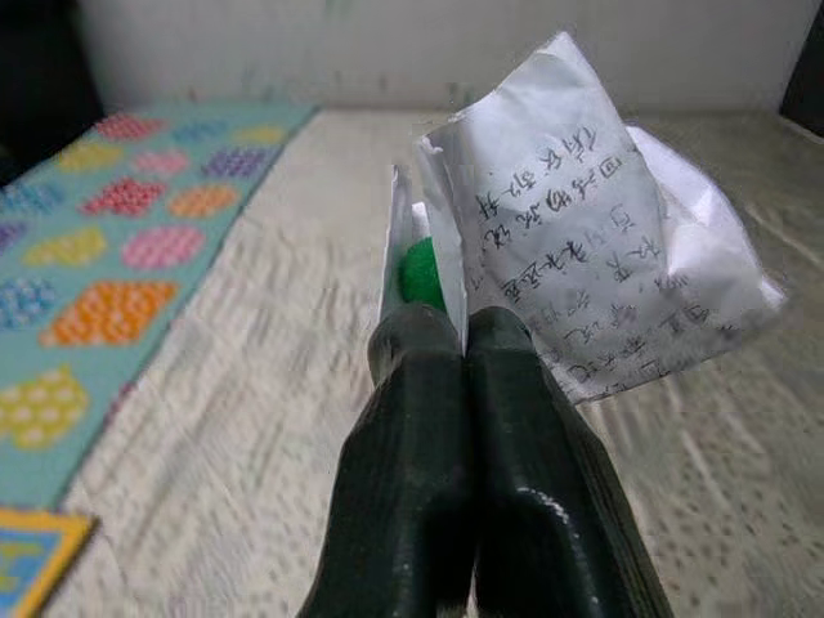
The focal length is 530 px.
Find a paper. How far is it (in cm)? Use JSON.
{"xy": [631, 273], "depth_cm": 11.5}
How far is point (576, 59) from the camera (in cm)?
10.9
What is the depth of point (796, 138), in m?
1.19
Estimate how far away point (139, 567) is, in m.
0.43
